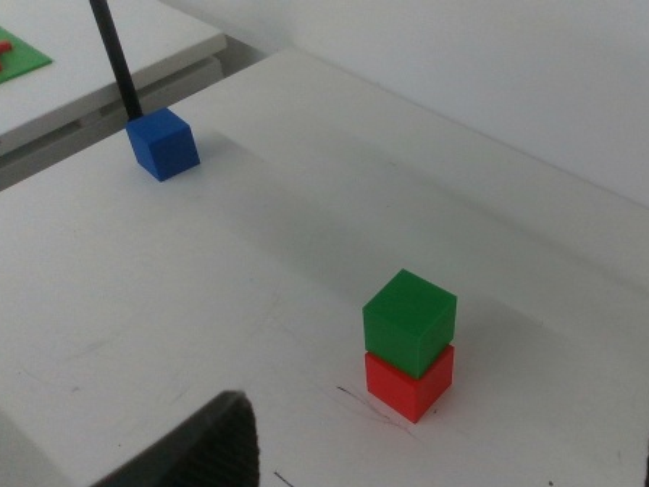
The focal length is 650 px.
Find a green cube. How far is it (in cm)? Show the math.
Position in the image: (410, 313)
Opposite edges: (385, 359), (431, 284)
Apparent span = √((431 − 385)² + (359 − 284)²) = 88 px
Actual span ≈ 6.6 cm
Depth = focal length × actual span / apparent span = 650 × 6.6 / 88 = 48.8 cm
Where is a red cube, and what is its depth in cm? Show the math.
Position in the image: (407, 393)
Opposite edges: (369, 389), (451, 382)
Apparent span = √((451 − 369)² + (389 − 382)²) = 82 px
Actual span ≈ 6.6 cm
Depth = focal length × actual span / apparent span = 650 × 6.6 / 82 = 52.3 cm
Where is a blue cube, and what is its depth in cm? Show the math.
Position in the image: (158, 131)
Opposite edges: (151, 114), (175, 174)
Apparent span = √((175 − 151)² + (174 − 114)²) = 65 px
Actual span ≈ 6.9 cm
Depth = focal length × actual span / apparent span = 650 × 6.9 / 65 = 69.0 cm
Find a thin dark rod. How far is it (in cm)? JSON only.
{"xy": [126, 87], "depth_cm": 84.1}
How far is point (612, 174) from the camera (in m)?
0.714
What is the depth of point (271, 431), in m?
0.508
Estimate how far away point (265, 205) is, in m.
0.701
